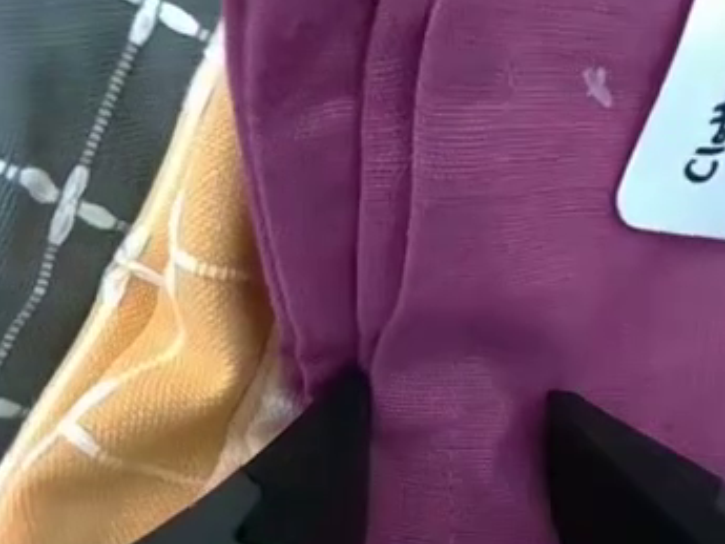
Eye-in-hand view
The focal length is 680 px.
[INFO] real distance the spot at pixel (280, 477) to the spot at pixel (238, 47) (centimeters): 6.1
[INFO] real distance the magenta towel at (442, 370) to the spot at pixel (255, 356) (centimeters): 2.9
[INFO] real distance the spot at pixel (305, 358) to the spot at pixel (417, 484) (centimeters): 2.5
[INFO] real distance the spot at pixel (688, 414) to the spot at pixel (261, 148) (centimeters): 8.3
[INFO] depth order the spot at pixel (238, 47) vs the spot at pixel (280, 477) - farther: spot at pixel (238, 47)
